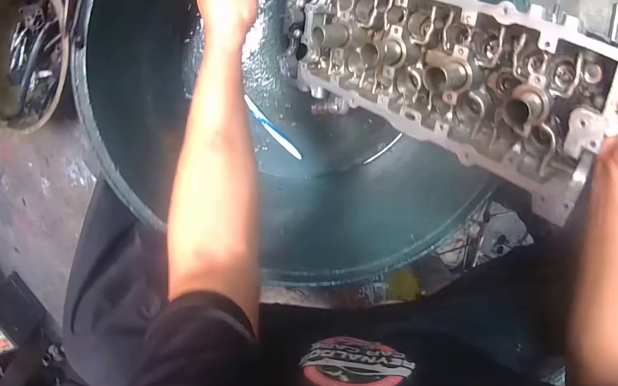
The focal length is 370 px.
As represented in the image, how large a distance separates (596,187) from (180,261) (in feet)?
1.284

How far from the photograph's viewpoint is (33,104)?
23.32 inches

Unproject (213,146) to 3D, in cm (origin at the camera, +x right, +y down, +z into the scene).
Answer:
(-9.2, -4.2, 34.2)

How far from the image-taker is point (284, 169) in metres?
0.682

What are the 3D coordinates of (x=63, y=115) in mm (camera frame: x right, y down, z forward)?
(-576, -152, 701)

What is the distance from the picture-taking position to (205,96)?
0.354 metres

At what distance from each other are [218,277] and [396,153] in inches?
17.44

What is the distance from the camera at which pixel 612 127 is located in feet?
0.810

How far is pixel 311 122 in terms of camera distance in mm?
646

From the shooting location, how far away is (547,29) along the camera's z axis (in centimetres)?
24.9

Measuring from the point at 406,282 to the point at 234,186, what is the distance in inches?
19.62

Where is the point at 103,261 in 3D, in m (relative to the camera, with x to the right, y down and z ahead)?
(-0.235, 0.084, 0.369)

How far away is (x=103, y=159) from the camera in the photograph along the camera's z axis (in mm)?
431

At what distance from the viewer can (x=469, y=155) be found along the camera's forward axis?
1.179 ft

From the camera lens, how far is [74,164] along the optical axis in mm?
744

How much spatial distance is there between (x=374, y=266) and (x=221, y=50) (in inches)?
13.07
